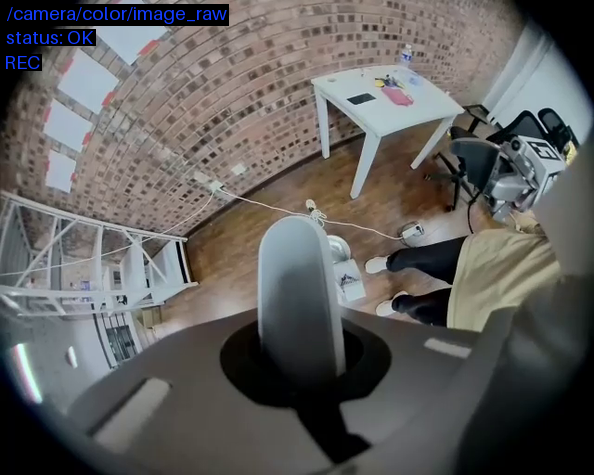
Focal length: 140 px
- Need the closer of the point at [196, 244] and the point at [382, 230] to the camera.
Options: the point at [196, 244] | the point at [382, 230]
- the point at [382, 230]
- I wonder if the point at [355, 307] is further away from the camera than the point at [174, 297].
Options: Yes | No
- No
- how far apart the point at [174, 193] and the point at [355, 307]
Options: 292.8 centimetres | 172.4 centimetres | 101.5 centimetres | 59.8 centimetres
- 172.4 centimetres
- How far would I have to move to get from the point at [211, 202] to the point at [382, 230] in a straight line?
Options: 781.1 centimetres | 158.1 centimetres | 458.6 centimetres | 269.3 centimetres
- 158.1 centimetres
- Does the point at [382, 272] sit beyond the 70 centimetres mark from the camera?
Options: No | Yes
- Yes
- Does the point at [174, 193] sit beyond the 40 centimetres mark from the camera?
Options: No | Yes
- Yes
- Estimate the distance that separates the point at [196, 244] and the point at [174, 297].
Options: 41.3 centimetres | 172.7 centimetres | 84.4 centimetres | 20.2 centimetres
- 84.4 centimetres
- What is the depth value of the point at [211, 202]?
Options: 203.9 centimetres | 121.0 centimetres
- 121.0 centimetres
